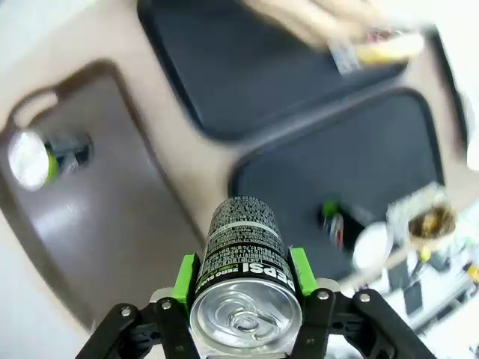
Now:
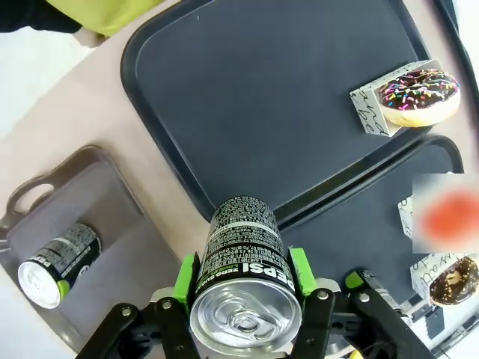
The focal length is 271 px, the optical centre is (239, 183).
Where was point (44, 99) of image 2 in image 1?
[64, 23]
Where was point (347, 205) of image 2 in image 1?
[323, 132]
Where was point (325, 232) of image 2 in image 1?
[303, 155]
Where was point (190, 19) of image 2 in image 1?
out of view
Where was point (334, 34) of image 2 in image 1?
out of view
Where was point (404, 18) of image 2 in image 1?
out of view
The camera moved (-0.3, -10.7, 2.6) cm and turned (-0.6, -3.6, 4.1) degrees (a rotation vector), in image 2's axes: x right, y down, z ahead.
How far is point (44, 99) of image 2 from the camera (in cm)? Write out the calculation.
In image 1: (64, 23)
Lens distortion: too large to triangulate
Depth by eye ~ 26.2 cm
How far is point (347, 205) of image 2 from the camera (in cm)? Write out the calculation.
In image 1: (323, 132)
Lens distortion: too large to triangulate
Depth by eye ~ 31.1 cm
